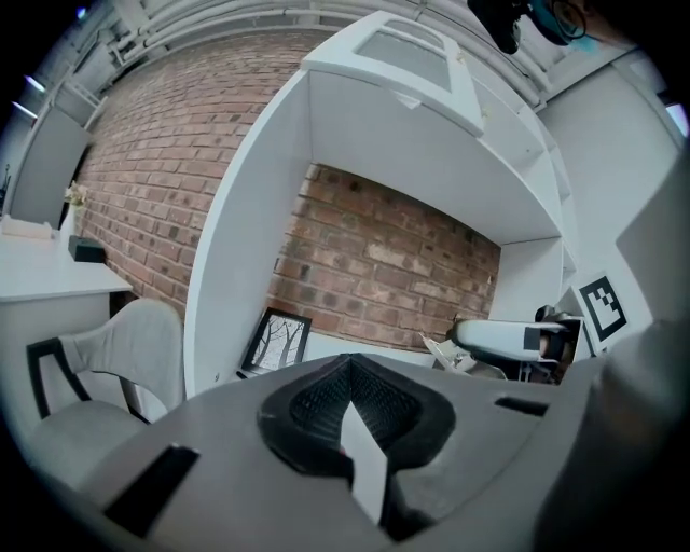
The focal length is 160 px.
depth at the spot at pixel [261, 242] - 25.3 cm.
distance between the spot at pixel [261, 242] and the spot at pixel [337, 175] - 34.3 cm.
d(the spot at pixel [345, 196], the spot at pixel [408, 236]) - 23.0 cm.
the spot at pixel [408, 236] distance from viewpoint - 49.0 cm.
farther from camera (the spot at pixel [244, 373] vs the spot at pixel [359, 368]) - The spot at pixel [244, 373].
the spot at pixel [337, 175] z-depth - 45.4 cm.
